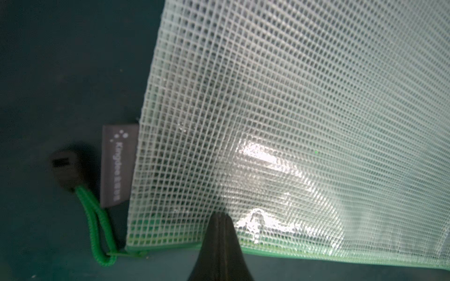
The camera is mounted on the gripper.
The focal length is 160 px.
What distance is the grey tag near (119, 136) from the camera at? around 6.9 cm
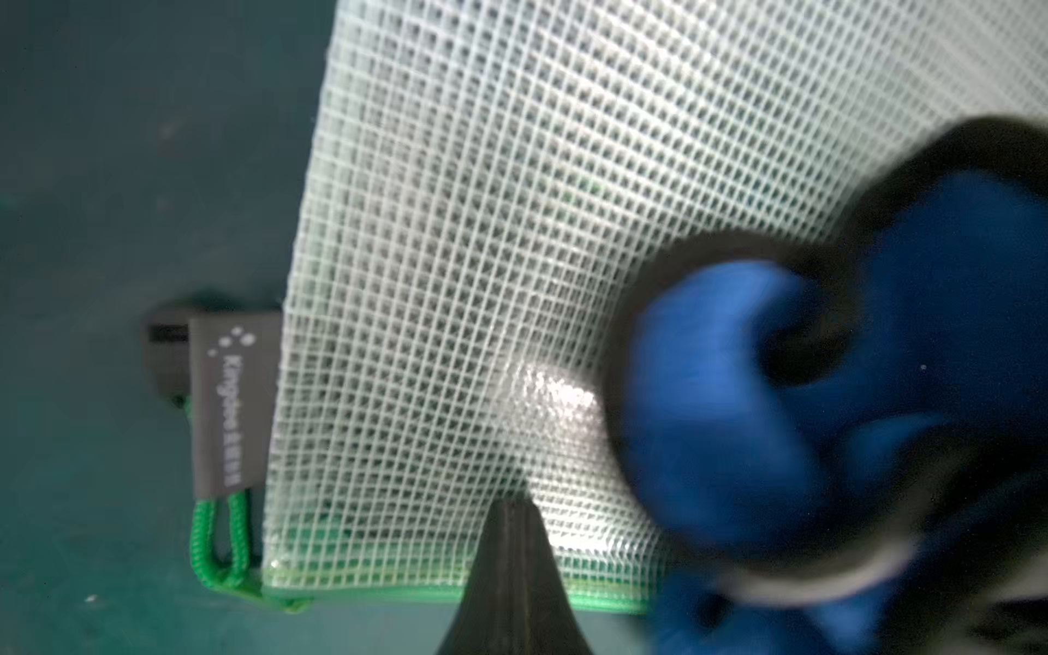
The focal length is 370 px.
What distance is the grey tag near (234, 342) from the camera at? around 6.9 cm
